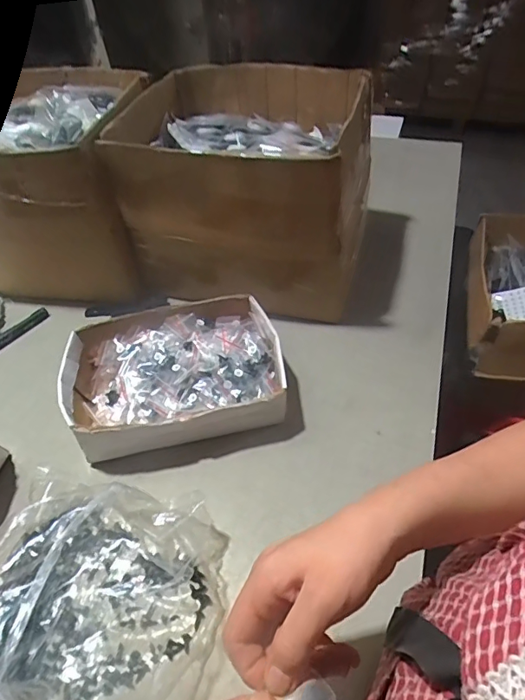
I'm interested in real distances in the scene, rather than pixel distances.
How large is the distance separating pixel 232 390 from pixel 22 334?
361 millimetres

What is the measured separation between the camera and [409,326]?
2.229 feet

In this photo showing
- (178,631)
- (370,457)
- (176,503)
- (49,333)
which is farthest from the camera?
(49,333)

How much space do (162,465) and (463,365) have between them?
570 mm

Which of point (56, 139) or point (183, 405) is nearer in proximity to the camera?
point (183, 405)

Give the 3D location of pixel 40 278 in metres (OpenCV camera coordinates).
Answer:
(-0.348, -0.112, 0.753)

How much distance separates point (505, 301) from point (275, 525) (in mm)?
674

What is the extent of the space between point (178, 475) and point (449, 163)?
1.010 meters

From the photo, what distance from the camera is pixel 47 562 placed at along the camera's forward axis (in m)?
0.402

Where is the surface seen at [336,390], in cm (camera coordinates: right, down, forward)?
(9.3, 5.1, 60.6)

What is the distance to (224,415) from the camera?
0.523 metres

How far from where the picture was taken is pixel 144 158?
1.919 feet

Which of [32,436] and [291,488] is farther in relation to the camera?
[32,436]

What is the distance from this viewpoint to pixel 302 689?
0.287 meters

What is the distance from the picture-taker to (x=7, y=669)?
0.348 m

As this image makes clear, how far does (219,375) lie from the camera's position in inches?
22.46

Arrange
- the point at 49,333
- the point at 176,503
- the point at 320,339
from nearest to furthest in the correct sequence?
the point at 176,503, the point at 320,339, the point at 49,333

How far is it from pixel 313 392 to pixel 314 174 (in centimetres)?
25.8

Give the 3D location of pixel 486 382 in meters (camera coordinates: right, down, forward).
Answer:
(0.397, 0.058, 0.854)

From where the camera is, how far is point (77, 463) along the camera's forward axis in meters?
0.558

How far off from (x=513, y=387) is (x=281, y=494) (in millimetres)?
549

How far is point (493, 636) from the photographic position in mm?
212

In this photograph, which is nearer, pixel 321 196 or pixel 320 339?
pixel 321 196
